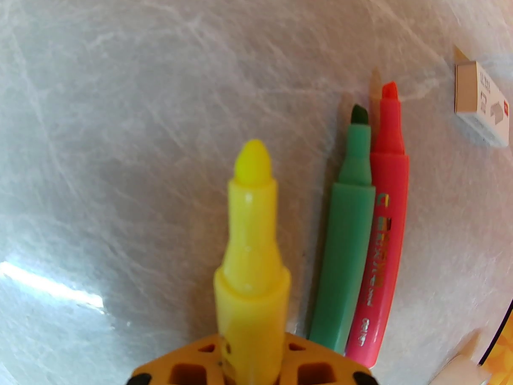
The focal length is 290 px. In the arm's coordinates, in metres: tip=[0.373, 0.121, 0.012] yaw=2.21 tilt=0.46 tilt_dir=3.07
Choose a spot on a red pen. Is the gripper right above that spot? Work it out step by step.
Red pen: pixel (386, 224)
Where the gripper would land: (246, 327)
Error right in the picture ~ 0.045 m
Error up in the picture ~ 0.037 m
Picture right, in the arm's axes = (cos(yaw), sin(yaw)) = (cos(2.21), sin(2.21)) = (-0.597, 0.803)
Picture up, in the arm's axes = (-sin(yaw), cos(yaw)) = (-0.803, -0.597)
Move = error right * picture right + error up * picture up = 0.045 * (-0.597, 0.803) + 0.037 * (-0.803, -0.597) = (-0.057, 0.014) m
Target = tip + move = (0.373, 0.121) + (-0.057, 0.014) = (0.316, 0.135) m
Length of the move = sqrt((-0.057)**2 + 0.014**2) = 0.059 m
Lined up (within 0.02 m)? 0.059 >= 0.02, so no
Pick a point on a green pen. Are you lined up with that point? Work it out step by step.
Green pen: pixel (350, 224)
Where the gripper would land: (246, 327)
Error right in the picture ~ 0.029 m
Error up in the picture ~ 0.039 m
Picture right, in the arm's axes = (cos(yaw), sin(yaw)) = (cos(2.21), sin(2.21)) = (-0.597, 0.803)
Picture up, in the arm's axes = (-sin(yaw), cos(yaw)) = (-0.803, -0.597)
Move = error right * picture right + error up * picture up = 0.029 * (-0.597, 0.803) + 0.039 * (-0.803, -0.597) = (-0.049, 0.000) m
Target = tip + move = (0.373, 0.121) + (-0.049, 0.000) = (0.324, 0.121) m
Length of the move = sqrt((-0.049)**2 + 0.000**2) = 0.049 m
Lined up (within 0.02 m)? 0.049 >= 0.02, so no
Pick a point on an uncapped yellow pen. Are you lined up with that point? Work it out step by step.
Uncapped yellow pen: pixel (253, 232)
Where the gripper would land: (246, 327)
Error right in the picture ~ -0.010 m, ignoring height (the point only appears right of the landing spot because of the viewpoint)
Error up in the picture ~ 0.046 m
Picture right, in the arm's axes = (cos(yaw), sin(yaw)) = (cos(2.21), sin(2.21)) = (-0.597, 0.803)
Picture up, in the arm's axes = (-sin(yaw), cos(yaw)) = (-0.803, -0.597)
Move = error right * picture right + error up * picture up = -0.010 * (-0.597, 0.803) + 0.046 * (-0.803, -0.597) = (-0.031, -0.035) m
Target = tip + move = (0.373, 0.121) + (-0.031, -0.035) = (0.342, 0.086) m
Length of the move = sqrt((-0.031)**2 + (-0.035)**2) = 0.047 m
Lined up (within 0.02 m)? 0.047 >= 0.02, so no
